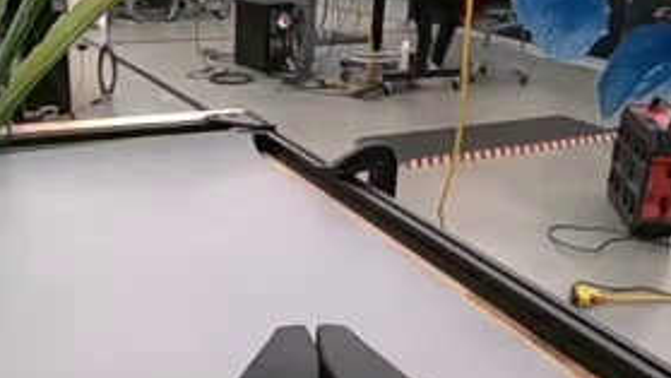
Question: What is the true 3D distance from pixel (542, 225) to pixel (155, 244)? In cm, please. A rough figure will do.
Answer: 281cm

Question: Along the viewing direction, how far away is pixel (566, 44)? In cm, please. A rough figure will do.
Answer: 11cm

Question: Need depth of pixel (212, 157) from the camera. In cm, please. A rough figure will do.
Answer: 78cm

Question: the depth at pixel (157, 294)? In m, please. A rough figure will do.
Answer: 0.50m

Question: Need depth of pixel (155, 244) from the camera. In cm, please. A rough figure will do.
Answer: 57cm

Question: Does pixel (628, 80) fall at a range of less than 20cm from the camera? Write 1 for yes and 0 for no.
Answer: 1

